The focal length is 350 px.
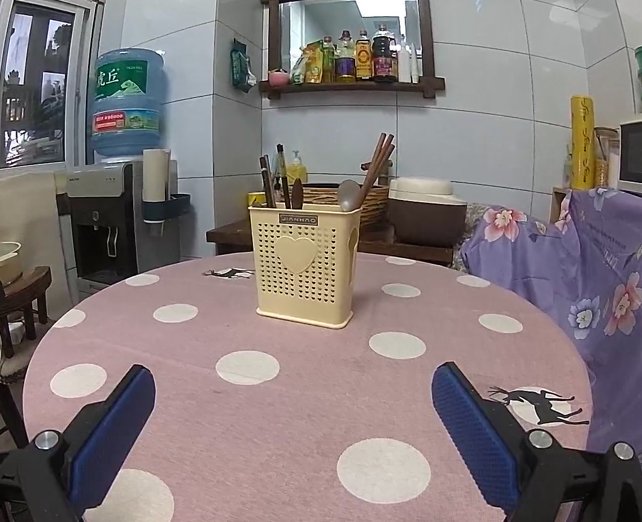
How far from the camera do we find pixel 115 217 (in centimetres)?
96.5

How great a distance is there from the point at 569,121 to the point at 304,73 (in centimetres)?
115.8

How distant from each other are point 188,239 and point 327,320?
0.94 m

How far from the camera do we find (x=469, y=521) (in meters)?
0.17

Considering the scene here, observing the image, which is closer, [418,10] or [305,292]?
[305,292]

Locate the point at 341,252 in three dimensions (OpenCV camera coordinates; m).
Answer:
(0.025, -0.010, 0.432)

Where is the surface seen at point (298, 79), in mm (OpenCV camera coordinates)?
(-81, -746, 1288)

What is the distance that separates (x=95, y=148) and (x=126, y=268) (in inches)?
17.50

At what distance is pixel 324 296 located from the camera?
0.46 metres

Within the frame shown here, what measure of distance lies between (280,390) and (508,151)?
1.35 m

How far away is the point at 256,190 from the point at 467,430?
1.48m

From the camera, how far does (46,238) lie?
0.94 m

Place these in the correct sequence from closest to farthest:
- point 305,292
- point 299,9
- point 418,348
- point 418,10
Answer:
point 418,348 < point 305,292 < point 418,10 < point 299,9

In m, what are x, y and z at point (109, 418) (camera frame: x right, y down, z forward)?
(-0.054, 0.041, 0.071)

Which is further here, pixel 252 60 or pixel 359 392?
pixel 252 60

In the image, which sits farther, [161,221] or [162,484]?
[161,221]

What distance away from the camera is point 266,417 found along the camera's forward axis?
28.3 cm

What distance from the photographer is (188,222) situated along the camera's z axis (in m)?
1.22

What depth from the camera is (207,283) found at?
620mm

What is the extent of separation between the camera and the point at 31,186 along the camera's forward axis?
0.86 meters

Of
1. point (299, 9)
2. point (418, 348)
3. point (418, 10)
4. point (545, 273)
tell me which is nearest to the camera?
point (418, 348)

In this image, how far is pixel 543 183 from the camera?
4.012 ft

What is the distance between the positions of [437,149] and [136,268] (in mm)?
1218
